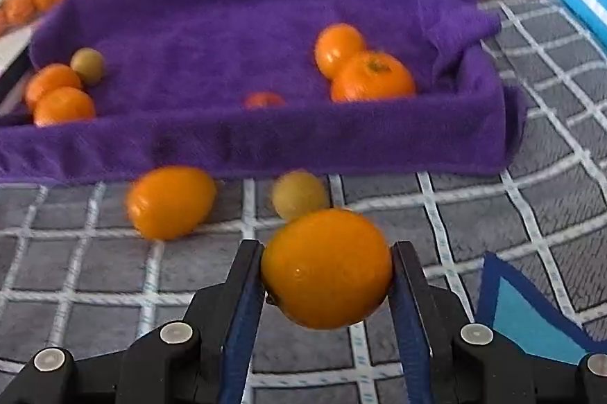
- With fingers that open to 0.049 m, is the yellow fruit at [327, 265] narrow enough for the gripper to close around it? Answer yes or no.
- yes
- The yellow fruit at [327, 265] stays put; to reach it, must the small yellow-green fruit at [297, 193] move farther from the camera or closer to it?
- closer
